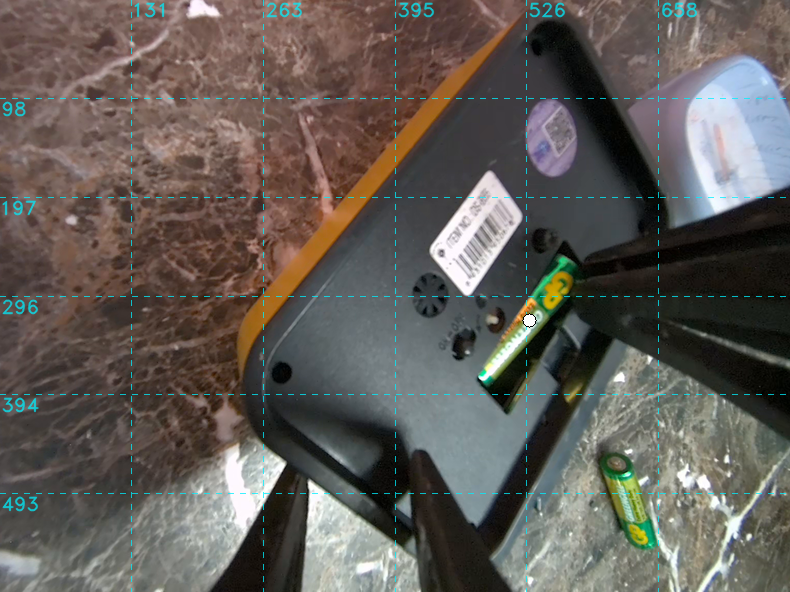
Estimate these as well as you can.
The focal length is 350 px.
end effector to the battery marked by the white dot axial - 2.8 cm
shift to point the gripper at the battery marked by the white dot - 5.4 cm to the right, then 2.7 cm up
